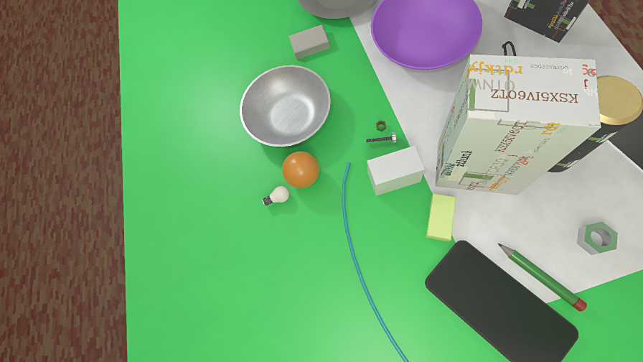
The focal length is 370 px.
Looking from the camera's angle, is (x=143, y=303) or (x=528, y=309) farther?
(x=143, y=303)

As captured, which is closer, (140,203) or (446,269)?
(446,269)

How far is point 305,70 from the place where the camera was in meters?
0.522

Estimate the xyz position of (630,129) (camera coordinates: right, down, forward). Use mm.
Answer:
(383, -64, 453)

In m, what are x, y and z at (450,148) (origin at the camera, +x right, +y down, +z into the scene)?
(0.133, -0.034, 0.378)

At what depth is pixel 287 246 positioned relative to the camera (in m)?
0.475

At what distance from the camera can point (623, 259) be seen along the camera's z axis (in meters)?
0.414

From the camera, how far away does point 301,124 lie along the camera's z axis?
52.7 centimetres

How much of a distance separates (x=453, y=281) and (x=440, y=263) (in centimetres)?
2.4

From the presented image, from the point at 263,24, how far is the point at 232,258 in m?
0.381

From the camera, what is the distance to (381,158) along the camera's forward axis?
1.471 feet

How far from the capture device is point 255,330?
446 millimetres

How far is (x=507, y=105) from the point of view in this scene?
0.987 ft

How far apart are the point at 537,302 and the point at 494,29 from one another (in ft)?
1.248

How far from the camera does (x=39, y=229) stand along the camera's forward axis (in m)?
1.281

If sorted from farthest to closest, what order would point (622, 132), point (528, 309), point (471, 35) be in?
point (471, 35)
point (622, 132)
point (528, 309)

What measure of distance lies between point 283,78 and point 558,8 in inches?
14.89
